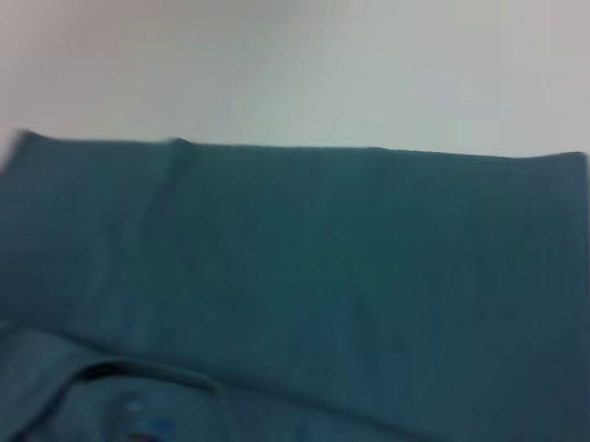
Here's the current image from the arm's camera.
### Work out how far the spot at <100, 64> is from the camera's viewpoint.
Approx. 25.4 inches.

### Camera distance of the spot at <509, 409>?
Approx. 12.0 inches.

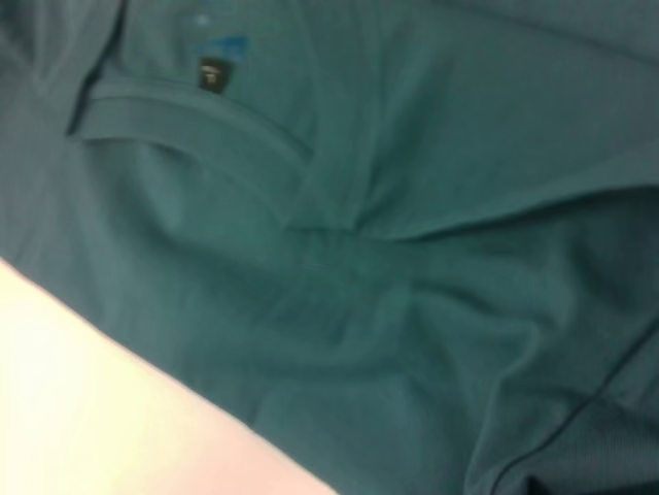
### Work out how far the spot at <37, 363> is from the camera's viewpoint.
Approx. 13.4 inches.

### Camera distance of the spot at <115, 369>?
Approx. 12.2 inches.

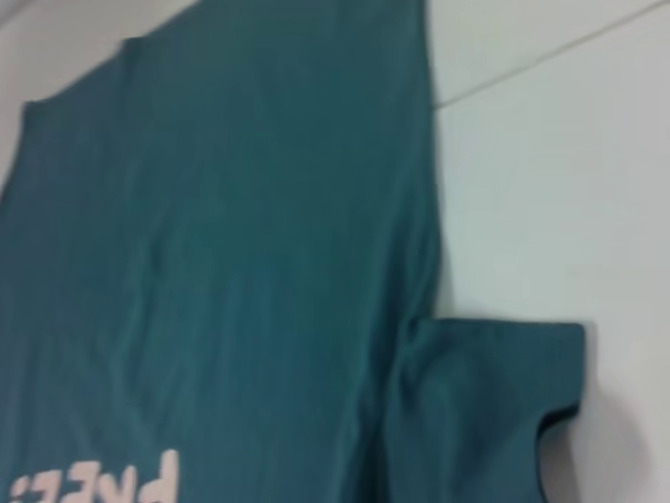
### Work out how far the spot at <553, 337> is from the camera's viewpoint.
Approx. 11.1 inches.

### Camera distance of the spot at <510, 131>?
Approx. 13.7 inches.

